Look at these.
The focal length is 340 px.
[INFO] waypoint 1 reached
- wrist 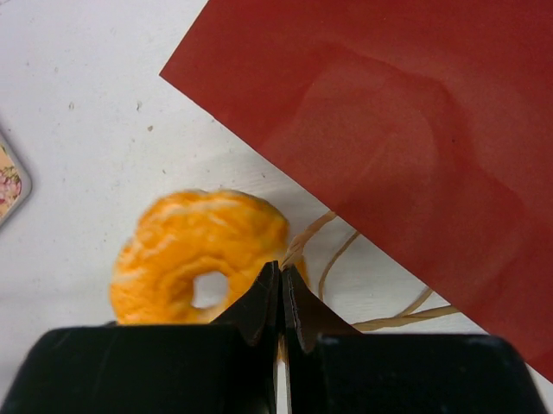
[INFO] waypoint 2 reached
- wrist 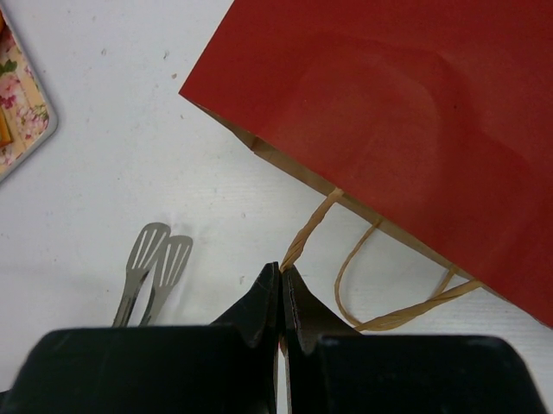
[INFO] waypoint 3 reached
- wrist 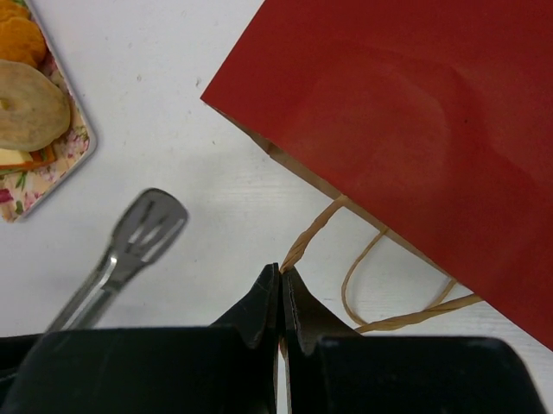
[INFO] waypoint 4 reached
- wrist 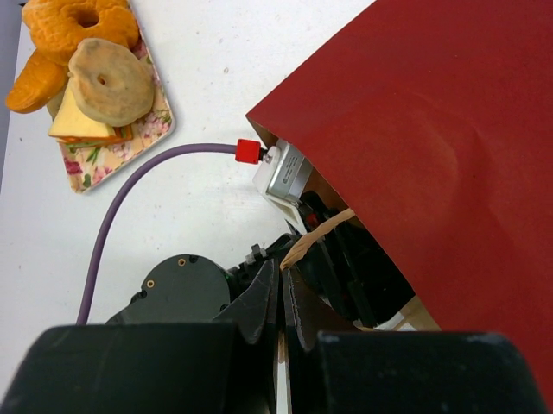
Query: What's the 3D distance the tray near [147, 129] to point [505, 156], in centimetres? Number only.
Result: 46.5
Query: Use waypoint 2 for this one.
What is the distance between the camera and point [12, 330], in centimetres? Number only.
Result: 44.5
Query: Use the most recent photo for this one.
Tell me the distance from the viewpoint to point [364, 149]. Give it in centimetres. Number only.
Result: 15.3
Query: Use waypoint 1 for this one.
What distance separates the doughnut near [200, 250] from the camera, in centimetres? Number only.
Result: 20.3
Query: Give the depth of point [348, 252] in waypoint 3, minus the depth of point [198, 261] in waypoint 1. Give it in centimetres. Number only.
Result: 12.7
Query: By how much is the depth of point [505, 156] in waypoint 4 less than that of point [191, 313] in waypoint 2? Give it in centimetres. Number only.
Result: 21.4
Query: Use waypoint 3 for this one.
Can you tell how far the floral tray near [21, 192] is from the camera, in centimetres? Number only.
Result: 50.3
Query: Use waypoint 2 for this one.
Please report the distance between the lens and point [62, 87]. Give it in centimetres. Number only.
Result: 42.1
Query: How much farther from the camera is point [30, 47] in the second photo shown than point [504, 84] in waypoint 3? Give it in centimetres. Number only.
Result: 28.6
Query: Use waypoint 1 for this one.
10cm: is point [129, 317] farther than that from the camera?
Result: yes
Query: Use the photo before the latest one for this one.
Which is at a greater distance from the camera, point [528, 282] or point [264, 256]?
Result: point [264, 256]
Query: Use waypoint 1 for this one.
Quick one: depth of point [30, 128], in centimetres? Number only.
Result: 39.3
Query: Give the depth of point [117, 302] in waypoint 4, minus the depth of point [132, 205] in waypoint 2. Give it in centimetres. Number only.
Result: 10.6
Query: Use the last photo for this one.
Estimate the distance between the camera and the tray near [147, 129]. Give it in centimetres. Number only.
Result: 49.4
